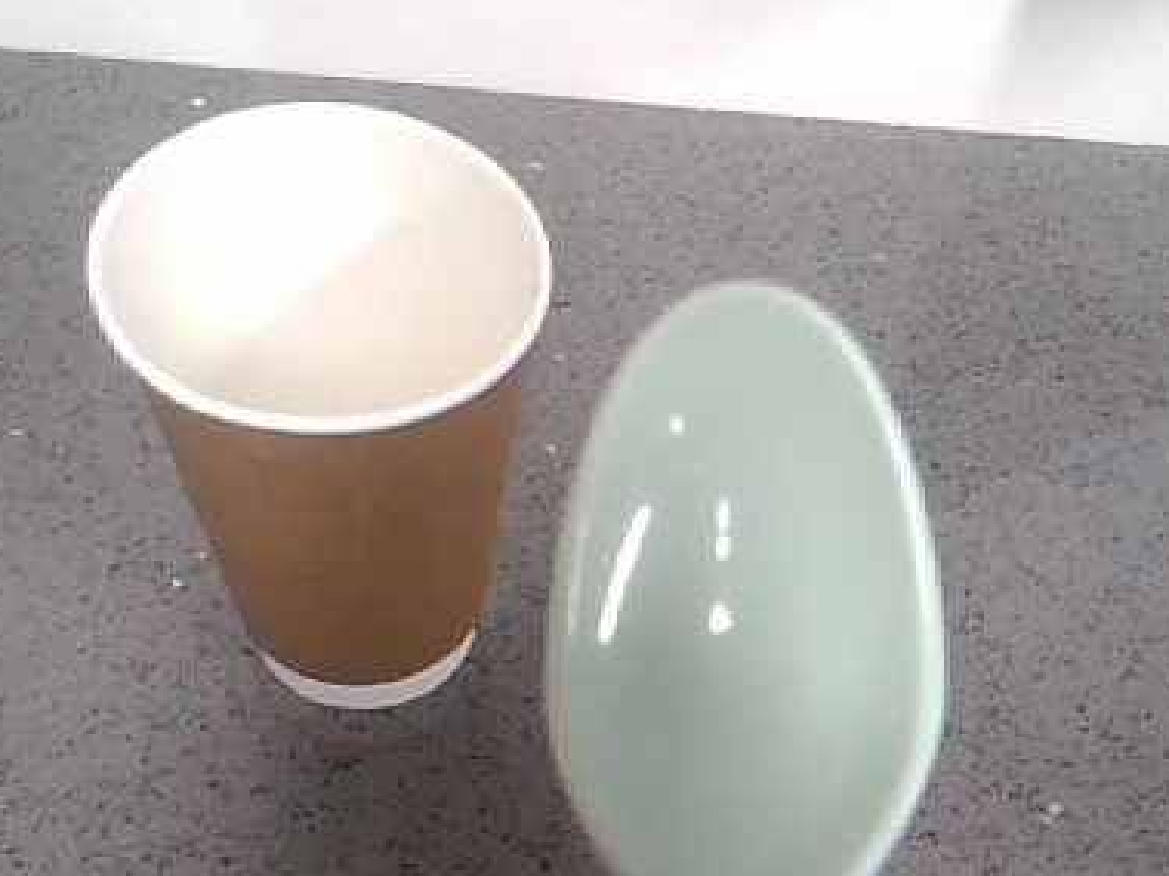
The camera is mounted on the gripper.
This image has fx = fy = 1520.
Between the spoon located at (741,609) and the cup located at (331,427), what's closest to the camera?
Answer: the spoon
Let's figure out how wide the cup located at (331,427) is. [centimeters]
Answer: roughly 8.4cm
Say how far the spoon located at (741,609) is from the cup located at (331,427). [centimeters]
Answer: roughly 17.9cm
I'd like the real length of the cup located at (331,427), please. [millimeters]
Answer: roughly 125mm
